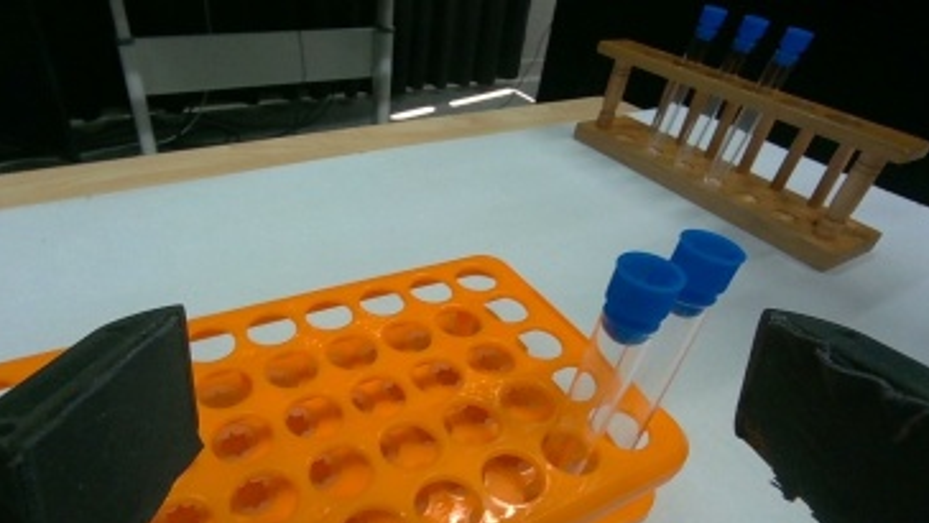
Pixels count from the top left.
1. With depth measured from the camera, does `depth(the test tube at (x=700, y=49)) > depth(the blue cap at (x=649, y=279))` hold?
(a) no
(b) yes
b
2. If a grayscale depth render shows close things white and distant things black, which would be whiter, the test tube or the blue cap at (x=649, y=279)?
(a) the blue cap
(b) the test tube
a
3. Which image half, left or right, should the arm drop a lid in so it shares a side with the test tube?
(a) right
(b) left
a
